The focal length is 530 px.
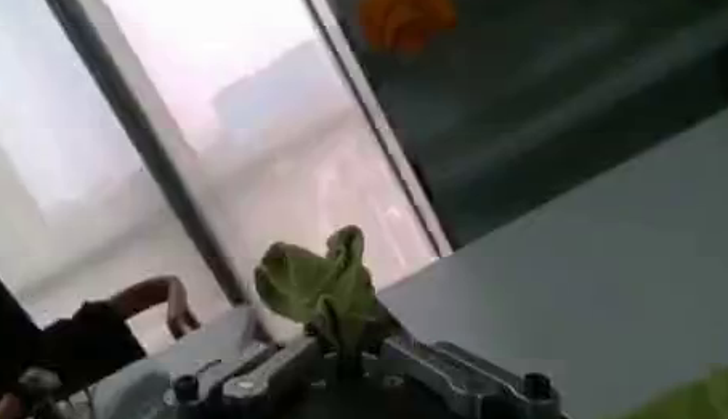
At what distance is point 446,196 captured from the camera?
1561mm

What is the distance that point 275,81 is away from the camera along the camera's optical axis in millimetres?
1679

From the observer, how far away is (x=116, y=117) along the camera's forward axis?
167.7 cm

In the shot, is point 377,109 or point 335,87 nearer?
point 377,109

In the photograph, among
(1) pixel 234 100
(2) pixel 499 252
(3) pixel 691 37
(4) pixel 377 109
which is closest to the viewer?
(2) pixel 499 252

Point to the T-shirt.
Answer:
(319, 283)

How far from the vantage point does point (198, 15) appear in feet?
5.32

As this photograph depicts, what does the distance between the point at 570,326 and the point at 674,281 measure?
0.08m

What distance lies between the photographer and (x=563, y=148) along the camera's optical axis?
61.23 inches

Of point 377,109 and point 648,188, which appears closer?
point 648,188

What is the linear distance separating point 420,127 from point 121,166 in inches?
40.04

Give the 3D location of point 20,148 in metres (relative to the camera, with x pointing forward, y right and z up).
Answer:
(1.694, -1.177, 0.208)

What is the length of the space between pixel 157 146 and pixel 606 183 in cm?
146.4

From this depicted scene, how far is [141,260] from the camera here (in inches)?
71.72

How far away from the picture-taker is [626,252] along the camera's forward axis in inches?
19.26

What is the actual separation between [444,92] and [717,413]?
128.2 centimetres

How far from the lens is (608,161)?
157.7 cm

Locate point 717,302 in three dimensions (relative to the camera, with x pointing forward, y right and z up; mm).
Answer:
(385, 240, -63)
